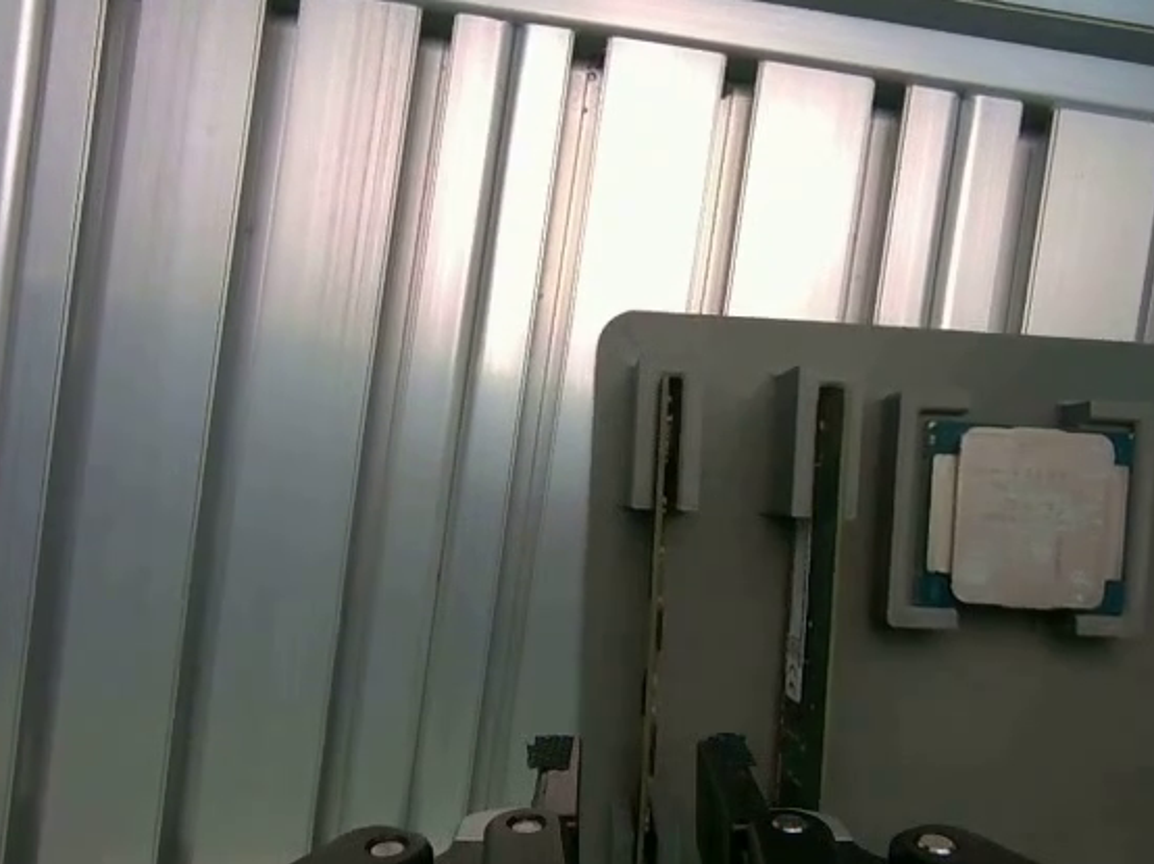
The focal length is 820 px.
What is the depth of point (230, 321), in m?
0.211
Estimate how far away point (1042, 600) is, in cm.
19.6
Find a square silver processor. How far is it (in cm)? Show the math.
Pixel: (1040, 494)
Opposite edges: (1032, 606), (1045, 430)
Size in the image = √((1045 − 1032)² + (606 − 430)²) = 176 px
True size ≈ 4.3 cm
Depth = focal length × true size / size in the image = 820 × 4.3 / 176 = 20.0 cm
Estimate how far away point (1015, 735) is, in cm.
21.0
